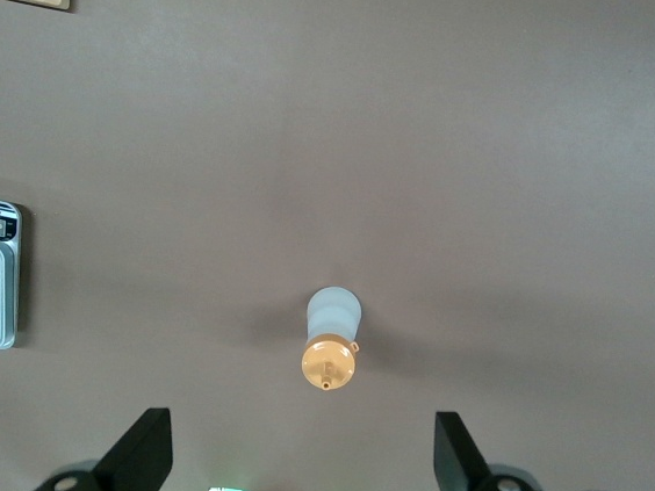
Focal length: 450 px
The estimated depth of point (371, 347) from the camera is 605mm.
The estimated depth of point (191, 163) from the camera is 566mm.
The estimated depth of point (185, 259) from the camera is 593mm.
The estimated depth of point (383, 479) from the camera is 649mm.
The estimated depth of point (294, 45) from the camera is 531mm.
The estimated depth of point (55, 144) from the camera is 571mm.
